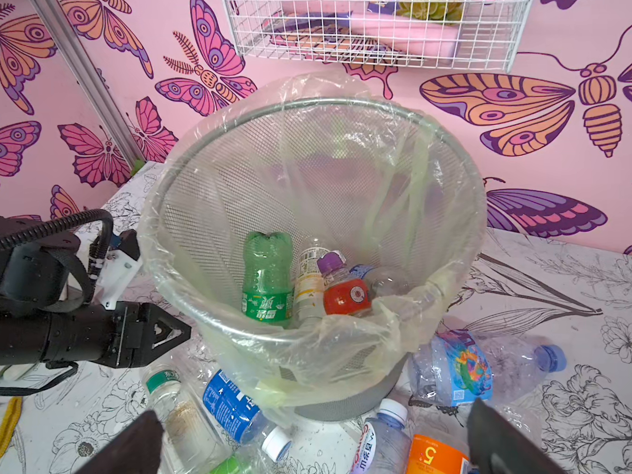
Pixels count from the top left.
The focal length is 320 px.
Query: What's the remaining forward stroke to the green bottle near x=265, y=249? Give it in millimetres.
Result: Roughly 269 millimetres.
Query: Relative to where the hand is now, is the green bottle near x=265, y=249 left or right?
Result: Left.
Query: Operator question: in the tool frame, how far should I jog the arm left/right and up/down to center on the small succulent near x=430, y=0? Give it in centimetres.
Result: 10.1 centimetres right, 14.8 centimetres up.
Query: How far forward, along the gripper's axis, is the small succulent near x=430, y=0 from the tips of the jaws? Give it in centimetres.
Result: Roughly 28.4 centimetres.
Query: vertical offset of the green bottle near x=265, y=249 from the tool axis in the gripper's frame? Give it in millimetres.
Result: 78 millimetres down.
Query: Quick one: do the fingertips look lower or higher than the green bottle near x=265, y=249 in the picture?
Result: Lower.
